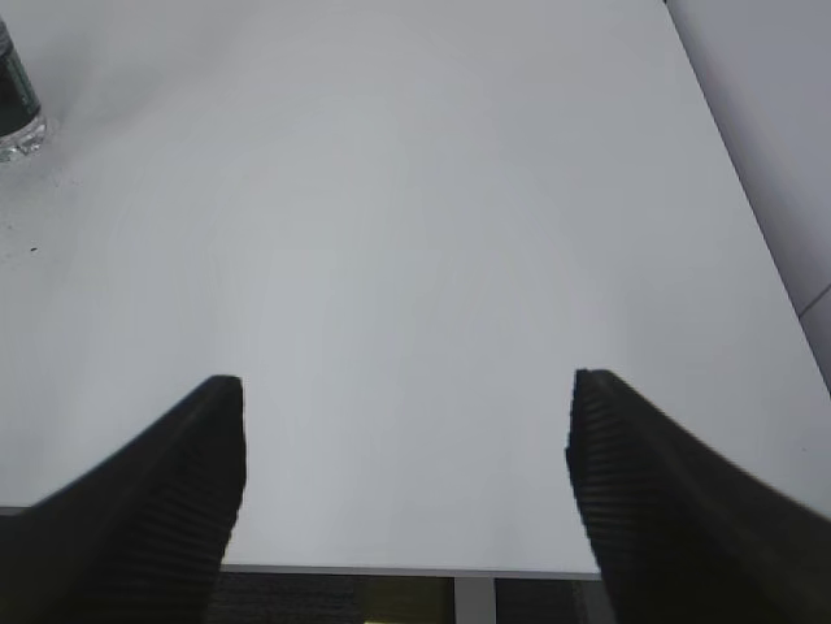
Question: Looking at the image, how far left or right of the fingertips is the bottle (centimeters)? Digits only. Positive means left.
Answer: 26

Question: Tell me how far into the scene the bottle sits, measured from the camera. Measure in centimeters. Digits only.
Answer: 45

